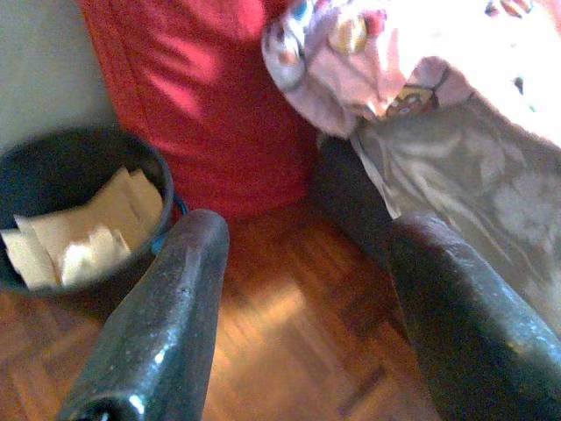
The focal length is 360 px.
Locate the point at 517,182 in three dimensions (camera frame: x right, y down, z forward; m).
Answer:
(0.301, -0.034, 0.444)

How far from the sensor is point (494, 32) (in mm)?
466

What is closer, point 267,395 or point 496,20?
point 496,20

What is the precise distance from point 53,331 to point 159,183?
373 millimetres

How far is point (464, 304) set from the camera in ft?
0.212

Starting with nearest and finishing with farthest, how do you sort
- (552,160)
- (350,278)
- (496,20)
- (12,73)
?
(552,160)
(496,20)
(12,73)
(350,278)

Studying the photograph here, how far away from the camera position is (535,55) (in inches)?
18.05

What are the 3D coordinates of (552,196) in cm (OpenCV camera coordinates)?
(32.9, -1.5, 42.1)

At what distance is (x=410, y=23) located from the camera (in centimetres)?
47.0

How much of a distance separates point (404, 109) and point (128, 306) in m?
0.518

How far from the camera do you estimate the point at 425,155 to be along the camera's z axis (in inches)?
20.74

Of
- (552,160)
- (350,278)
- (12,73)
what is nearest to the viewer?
(552,160)

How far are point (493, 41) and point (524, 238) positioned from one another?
26.5 centimetres

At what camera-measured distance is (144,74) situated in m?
0.528

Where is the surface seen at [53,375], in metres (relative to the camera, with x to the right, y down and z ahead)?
(-0.422, 0.307, 0.645)

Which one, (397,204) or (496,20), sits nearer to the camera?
(496,20)

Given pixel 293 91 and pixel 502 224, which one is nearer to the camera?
pixel 502 224

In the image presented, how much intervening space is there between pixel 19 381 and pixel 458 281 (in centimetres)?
82.3

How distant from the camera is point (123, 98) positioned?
1.857ft

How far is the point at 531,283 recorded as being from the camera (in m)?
0.489

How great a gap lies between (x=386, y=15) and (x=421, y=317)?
0.504 meters

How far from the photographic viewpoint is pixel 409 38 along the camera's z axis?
46.7 centimetres

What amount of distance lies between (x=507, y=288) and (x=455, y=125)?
473mm
